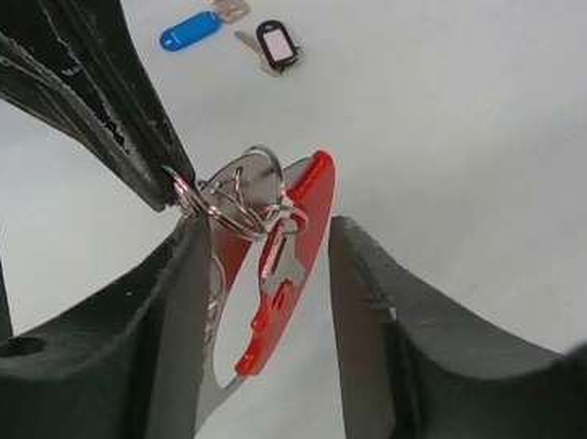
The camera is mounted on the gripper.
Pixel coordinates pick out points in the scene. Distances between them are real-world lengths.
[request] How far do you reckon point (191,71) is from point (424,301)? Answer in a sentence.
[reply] Measured in 3D, the distance from point (191,71) to point (424,301) is 0.378 m.
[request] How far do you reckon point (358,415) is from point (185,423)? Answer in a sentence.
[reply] Measured in 3D, the distance from point (358,415) to point (185,423) is 0.030 m.
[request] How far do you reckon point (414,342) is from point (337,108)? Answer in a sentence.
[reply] Measured in 3D, the distance from point (414,342) to point (337,108) is 0.358 m.
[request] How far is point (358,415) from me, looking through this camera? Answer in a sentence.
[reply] Relative to the camera, point (358,415) sits at a depth of 0.111 m.
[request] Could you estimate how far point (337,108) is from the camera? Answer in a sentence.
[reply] The range from the camera to point (337,108) is 0.426 m.
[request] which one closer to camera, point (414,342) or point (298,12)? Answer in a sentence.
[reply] Out of point (414,342) and point (298,12), closest to the camera is point (414,342).
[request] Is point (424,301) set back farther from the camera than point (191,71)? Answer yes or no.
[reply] No
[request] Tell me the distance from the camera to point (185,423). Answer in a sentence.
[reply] The scene depth at point (185,423) is 0.115 m.
